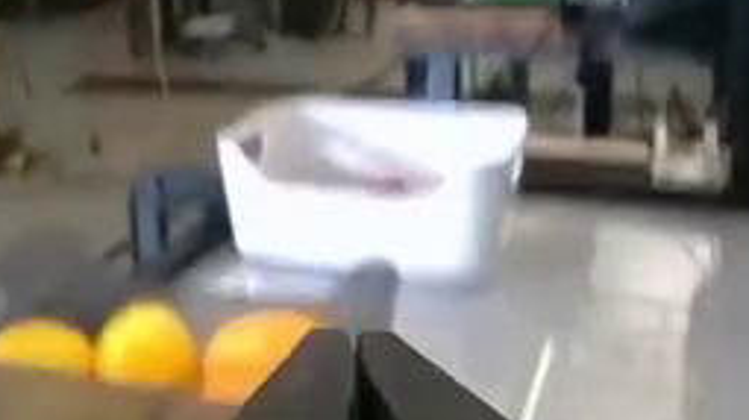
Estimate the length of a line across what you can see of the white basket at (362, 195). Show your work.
True span ≈ 18.2 cm
Opposite edges: (225, 183), (510, 194)
Apparent span = √((510 - 225)² + (194 - 183)²) = 285 px
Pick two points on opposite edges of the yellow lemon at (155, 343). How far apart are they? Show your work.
True span ≈ 4.5 cm
Opposite edges: (98, 340), (195, 346)
Apparent span = √((195 - 98)² + (346 - 340)²) = 97 px
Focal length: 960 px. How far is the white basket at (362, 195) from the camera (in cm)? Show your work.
Depth = focal length × true span / apparent span = 960 × 18.2 / 285 = 61.3 cm
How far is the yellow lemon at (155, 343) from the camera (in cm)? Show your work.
Depth = focal length × true span / apparent span = 960 × 4.5 / 97 = 44.5 cm
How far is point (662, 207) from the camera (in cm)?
71.6
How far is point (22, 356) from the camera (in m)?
0.424
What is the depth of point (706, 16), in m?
0.513
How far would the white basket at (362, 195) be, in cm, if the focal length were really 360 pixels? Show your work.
Depth = focal length × true span / apparent span = 360 × 18.2 / 285 = 23.0 cm
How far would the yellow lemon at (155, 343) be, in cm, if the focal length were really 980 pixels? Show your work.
Depth = focal length × true span / apparent span = 980 × 4.5 / 97 = 45.5 cm
